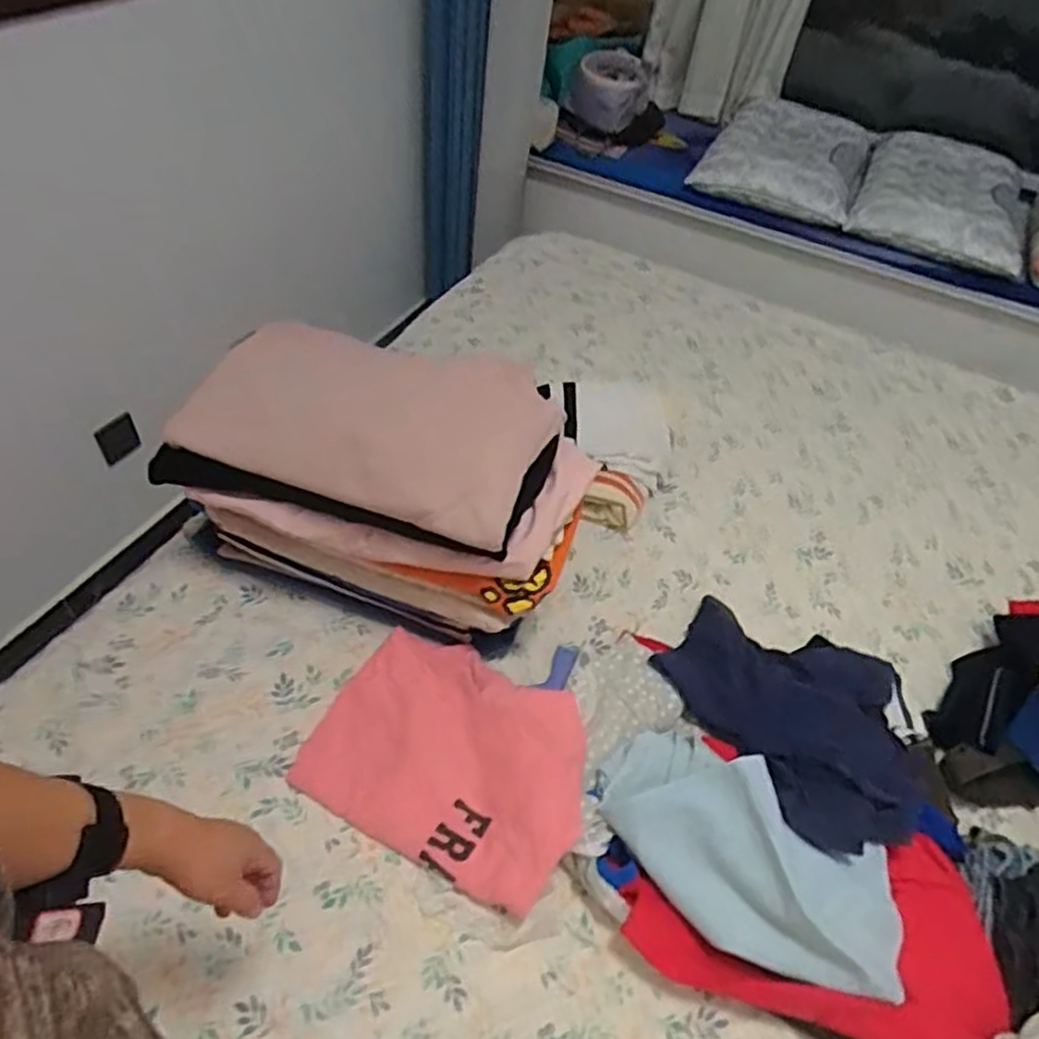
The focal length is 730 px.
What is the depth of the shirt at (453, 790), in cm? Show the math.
Edges: (339, 689), (579, 836)
Actual size ≈ 36.4 cm
Apparent size = sqrt((579 - 339)^2 + (836 - 689)^2) = 281 px
Distance = focal length * actual size / apparent size = 730 * 36.4 / 281 = 94.6 cm
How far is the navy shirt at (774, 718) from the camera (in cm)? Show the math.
Edges: (704, 597), (915, 828)
Actual size ≈ 43.0 cm
Apparent size = sqrt((915 - 704)^2 + (828 - 597)^2) = 313 px
Distance = focal length * actual size / apparent size = 730 * 43.0 / 313 = 100.3 cm
